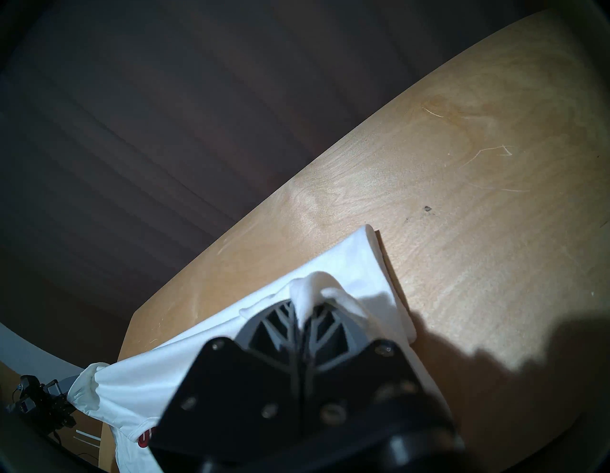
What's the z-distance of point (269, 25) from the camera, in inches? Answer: Approximately 22.2 in
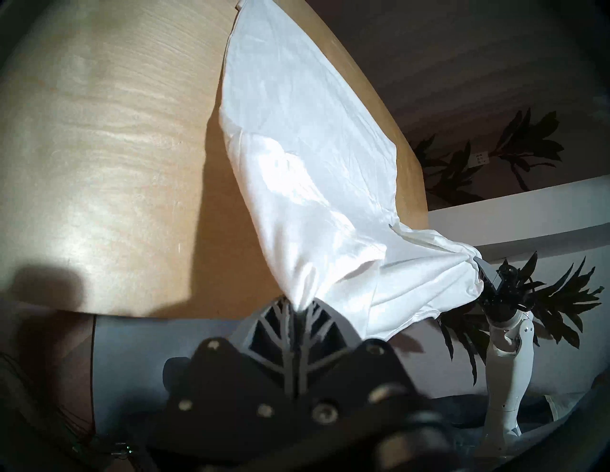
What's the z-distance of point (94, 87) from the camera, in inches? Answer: Approximately 4.9 in
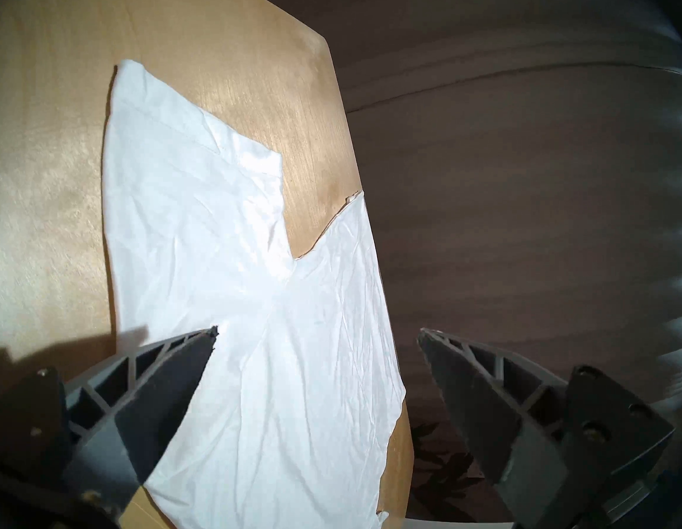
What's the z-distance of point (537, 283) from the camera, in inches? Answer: Approximately 42.2 in
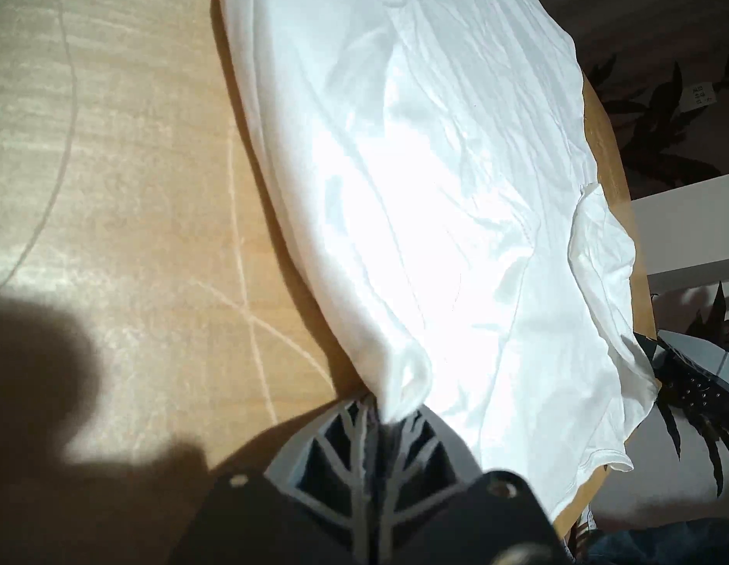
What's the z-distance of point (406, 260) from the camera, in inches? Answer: Approximately 5.6 in
